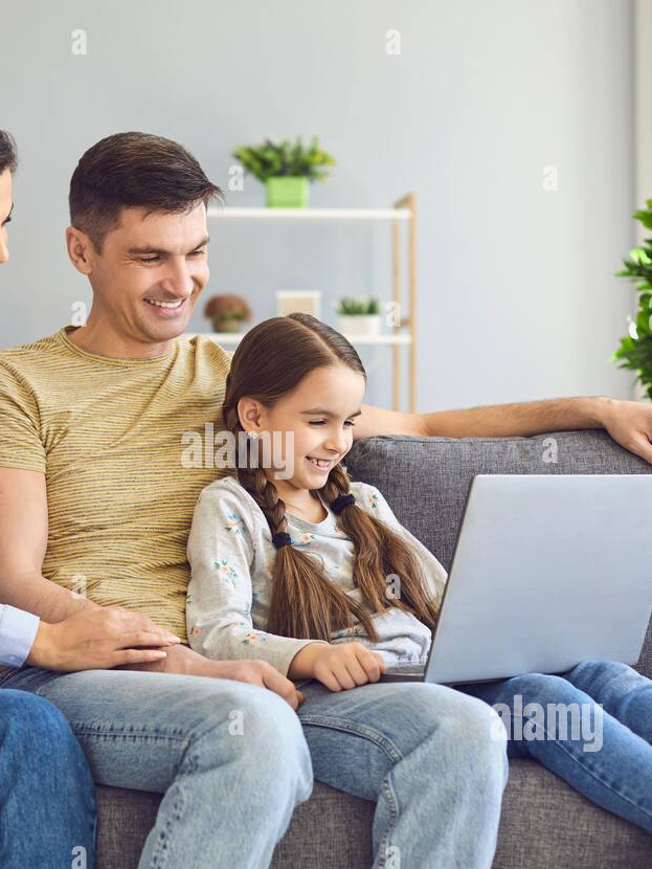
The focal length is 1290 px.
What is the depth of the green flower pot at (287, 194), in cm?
436.7
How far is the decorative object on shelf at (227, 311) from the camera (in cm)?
444.1
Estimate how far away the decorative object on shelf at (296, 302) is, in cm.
436.7
